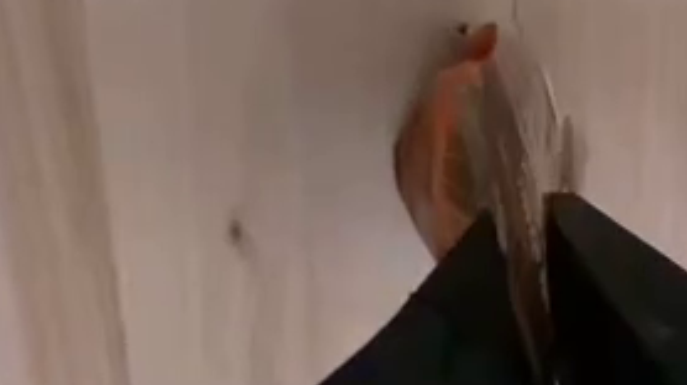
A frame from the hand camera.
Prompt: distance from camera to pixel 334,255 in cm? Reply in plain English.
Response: Relative to the camera, pixel 334,255 sits at a depth of 19.6 centimeters.

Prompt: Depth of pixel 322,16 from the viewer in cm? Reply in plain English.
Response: From where the picture was taken, pixel 322,16 is about 17.7 centimeters away.

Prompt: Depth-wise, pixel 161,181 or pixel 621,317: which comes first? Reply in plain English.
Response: Of pixel 621,317 and pixel 161,181, the one nearer the lens is pixel 621,317.

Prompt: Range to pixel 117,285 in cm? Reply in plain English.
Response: Pixel 117,285 has a depth from the camera of 20.8 centimeters.

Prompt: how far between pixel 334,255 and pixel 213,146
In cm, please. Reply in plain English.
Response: As the crow flies, pixel 334,255 to pixel 213,146 is 3.8 centimeters.

